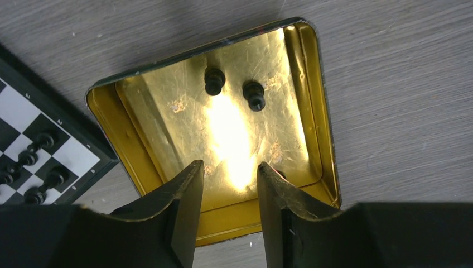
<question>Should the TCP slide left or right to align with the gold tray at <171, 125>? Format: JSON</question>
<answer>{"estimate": "left"}</answer>
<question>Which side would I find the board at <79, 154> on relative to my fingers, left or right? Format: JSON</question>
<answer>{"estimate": "left"}</answer>
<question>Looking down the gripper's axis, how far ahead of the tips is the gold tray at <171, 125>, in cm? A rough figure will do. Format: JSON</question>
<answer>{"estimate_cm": 8}</answer>
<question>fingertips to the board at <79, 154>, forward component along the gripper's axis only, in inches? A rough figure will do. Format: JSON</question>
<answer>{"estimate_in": 2}</answer>
